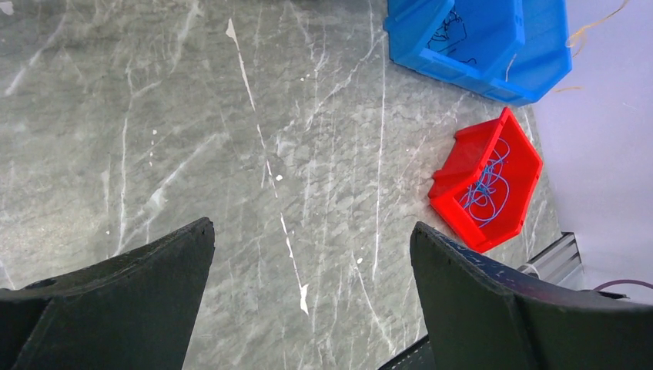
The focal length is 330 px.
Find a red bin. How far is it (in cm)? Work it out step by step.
Location: (504, 183)
Edges: (455, 133), (518, 233)
Apparent size = √((518 − 455)² + (233 − 133)²) = 118 px
True size ≈ 17.4 cm
Depth = focal length × true size / apparent size = 330 × 17.4 / 118 = 48.7 cm
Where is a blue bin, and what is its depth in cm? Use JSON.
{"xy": [459, 38], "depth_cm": 52.0}
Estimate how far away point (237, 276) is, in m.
0.33
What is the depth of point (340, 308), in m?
0.39
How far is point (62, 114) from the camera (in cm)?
26.7
